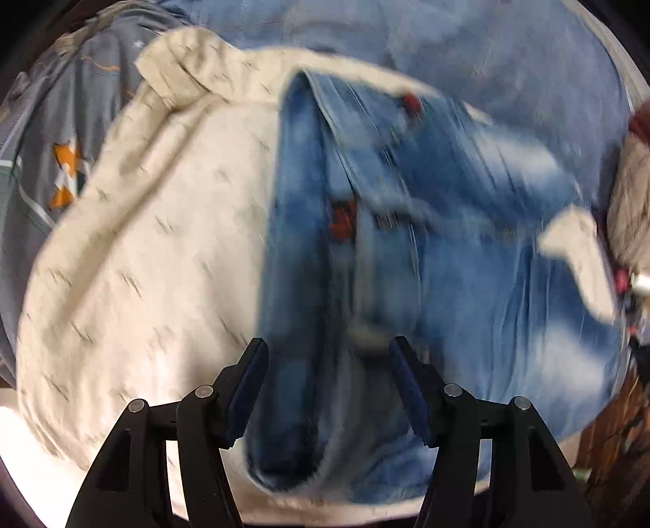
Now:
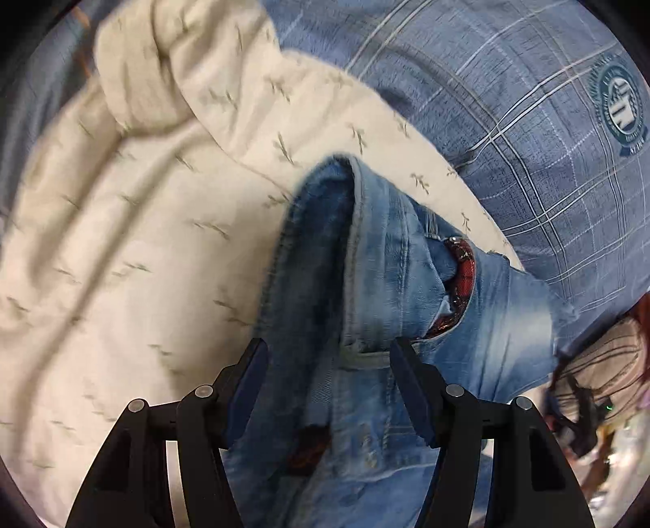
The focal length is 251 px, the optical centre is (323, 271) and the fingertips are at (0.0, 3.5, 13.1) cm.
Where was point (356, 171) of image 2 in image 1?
[309, 76]
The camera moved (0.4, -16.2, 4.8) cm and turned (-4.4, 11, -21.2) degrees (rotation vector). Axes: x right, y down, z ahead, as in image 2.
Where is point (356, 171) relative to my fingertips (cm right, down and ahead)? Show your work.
In image 1: (309, 76)
Lens distortion: too large to triangulate
Estimated depth ≈ 13.7 cm
Right of the camera ≈ 2.0 cm
Down from the camera ≈ -5.8 cm
From the fingertips = (right, down, depth) − fingertips = (2.0, -5.8, 13.7) − (0.0, 3.5, 13.1) = (2.0, -9.3, 0.6) cm
Is that point where the fingertips would close? no
